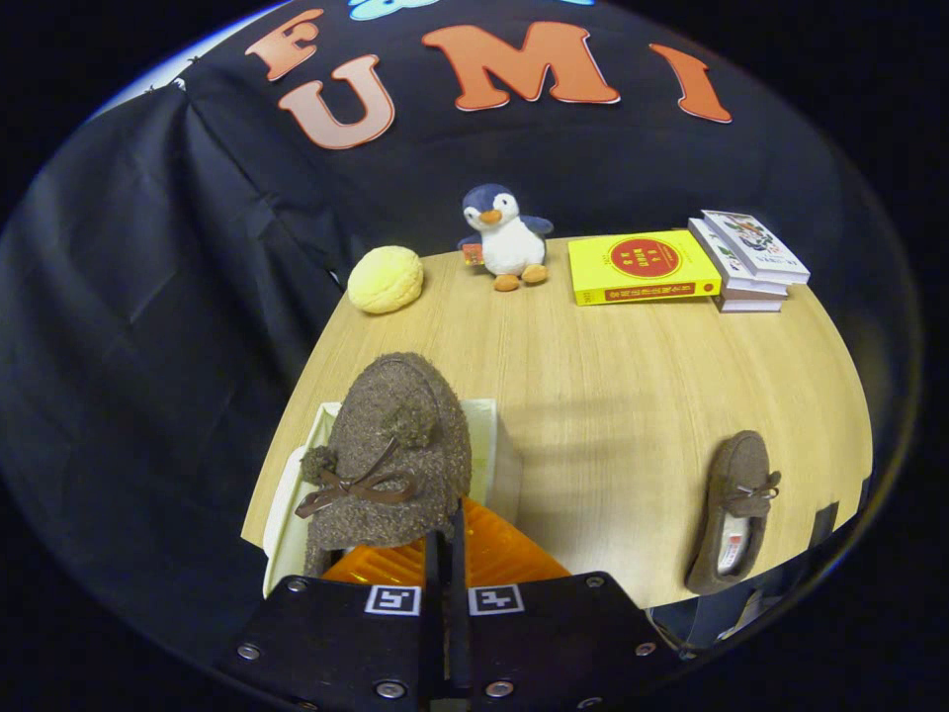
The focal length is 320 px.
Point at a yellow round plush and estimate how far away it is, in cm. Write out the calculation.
Location: (385, 281)
Opposite edges: (350, 275), (422, 285)
Apparent size = sqrt((422 - 350)^2 + (285 - 275)^2) = 73 px
Physical size: about 14.9 cm
Distance from the camera = focal length * physical size / apparent size = 320 * 14.9 / 73 = 65.3 cm
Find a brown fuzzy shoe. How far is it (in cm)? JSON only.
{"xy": [394, 445], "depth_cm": 13.3}
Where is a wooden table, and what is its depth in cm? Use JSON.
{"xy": [611, 396], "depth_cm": 40.8}
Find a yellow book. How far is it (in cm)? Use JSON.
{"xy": [642, 268], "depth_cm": 46.1}
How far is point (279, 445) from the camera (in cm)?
56.4
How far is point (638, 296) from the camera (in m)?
0.461
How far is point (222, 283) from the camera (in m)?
0.804
